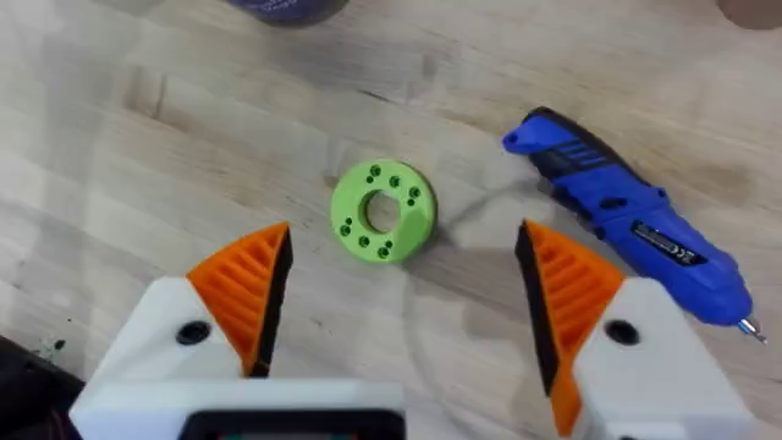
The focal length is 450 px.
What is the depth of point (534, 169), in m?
0.366
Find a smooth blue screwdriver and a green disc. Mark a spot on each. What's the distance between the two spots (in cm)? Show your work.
Smooth blue screwdriver: at (620, 203), depth ~ 31.5 cm
Green disc: at (375, 176), depth ~ 37.6 cm
Offset across the image ~ 17.6 cm
Depth offset = 37.6 - 31.5 = 6.1 cm
Straight-line distance = sqrt(offset across the image**2 + depth offset**2) = sqrt(17.6**2 + 6.1**2) = 18.6 cm
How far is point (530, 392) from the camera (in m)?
0.370
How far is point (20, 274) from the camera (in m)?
0.493
